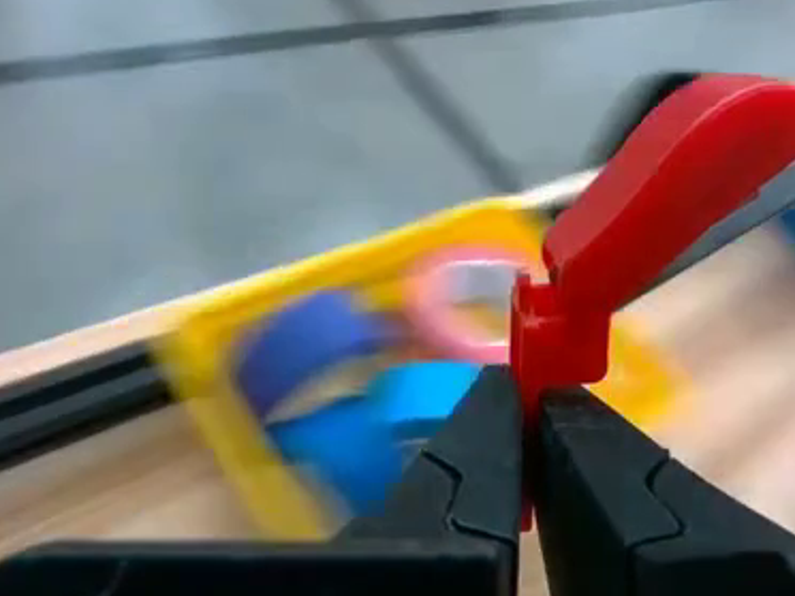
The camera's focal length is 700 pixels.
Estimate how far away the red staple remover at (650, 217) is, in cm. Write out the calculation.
Actual size ~ 4.8 cm
Edges: (513, 365), (777, 82)
Size in pixels = sqrt((777 - 513)**2 + (365 - 82)**2) = 387 px
Distance from the camera = focal length * actual size / size in pixels = 700 * 4.8 / 387 = 8.7 cm
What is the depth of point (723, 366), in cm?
36.1
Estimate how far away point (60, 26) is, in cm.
166.0
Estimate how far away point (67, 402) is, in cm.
23.1
